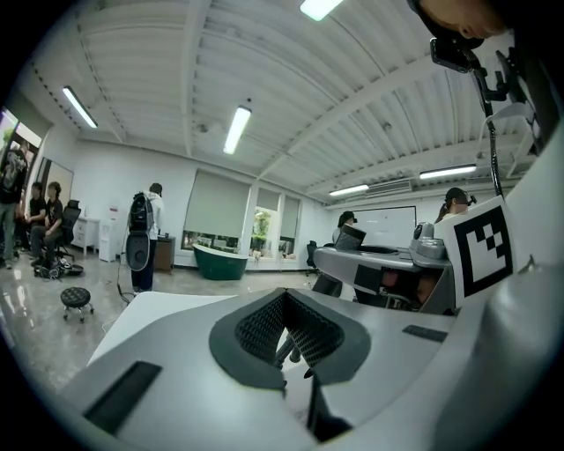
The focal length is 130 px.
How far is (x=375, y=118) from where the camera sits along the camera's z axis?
139.2cm

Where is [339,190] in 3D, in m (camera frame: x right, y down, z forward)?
(1.535, -0.928, 3.483)

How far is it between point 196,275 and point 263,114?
330.0 centimetres

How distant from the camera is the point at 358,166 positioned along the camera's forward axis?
8.984ft

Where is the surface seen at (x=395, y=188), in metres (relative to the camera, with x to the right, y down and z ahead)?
(2.842, -0.926, 2.783)

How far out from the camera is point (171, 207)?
2.639 meters

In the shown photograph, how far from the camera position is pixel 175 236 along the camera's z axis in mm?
2695

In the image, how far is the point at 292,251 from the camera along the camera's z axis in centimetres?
453.1

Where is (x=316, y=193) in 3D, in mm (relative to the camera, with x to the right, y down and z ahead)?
(1175, -1115, 4679)

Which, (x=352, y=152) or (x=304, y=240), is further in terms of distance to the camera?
(x=304, y=240)

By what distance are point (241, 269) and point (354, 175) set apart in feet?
11.435

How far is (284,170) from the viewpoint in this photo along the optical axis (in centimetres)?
350.1

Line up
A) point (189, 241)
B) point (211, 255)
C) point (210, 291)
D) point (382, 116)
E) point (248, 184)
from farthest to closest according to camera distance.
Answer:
point (248, 184), point (189, 241), point (211, 255), point (210, 291), point (382, 116)

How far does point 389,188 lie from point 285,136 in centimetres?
289.9

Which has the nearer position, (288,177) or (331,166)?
(331,166)

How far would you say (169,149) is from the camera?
2330 mm

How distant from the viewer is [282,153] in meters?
2.528

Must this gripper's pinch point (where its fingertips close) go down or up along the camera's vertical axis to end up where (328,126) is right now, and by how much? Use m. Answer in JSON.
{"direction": "up", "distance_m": 1.464}

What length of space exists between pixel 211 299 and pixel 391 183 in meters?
4.202

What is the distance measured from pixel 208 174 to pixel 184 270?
8.101 feet

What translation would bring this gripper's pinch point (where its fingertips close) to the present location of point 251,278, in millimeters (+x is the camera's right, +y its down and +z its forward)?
(-794, 1266, 2919)

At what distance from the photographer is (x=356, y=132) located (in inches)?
70.04

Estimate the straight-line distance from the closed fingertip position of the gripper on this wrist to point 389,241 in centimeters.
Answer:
220.7

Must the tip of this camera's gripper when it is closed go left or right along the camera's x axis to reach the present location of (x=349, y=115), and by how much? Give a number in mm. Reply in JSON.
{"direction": "right", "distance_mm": 931}

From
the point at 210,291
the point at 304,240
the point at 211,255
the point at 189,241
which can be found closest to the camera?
the point at 210,291

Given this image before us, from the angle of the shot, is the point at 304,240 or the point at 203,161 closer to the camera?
the point at 203,161

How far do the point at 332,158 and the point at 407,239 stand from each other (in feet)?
6.936
